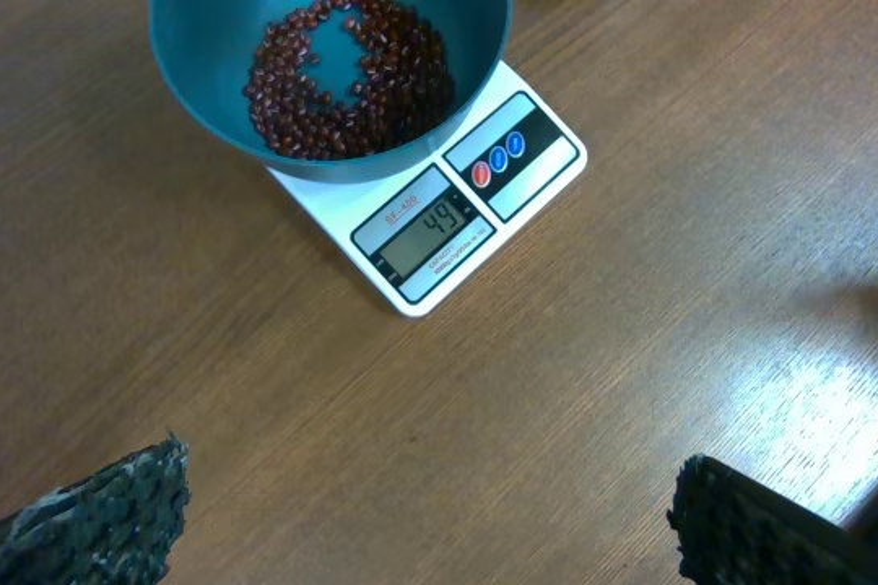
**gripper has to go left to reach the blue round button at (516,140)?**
No

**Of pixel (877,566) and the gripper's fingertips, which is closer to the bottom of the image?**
Pixel (877,566)

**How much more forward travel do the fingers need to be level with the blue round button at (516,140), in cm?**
26.1 cm

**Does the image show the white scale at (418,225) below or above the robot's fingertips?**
Above

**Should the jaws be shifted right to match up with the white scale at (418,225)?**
No

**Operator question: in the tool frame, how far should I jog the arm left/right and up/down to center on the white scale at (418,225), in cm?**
1.2 cm to the left, then 2.8 cm down

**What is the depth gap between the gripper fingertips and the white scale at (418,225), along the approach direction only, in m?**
0.226 m

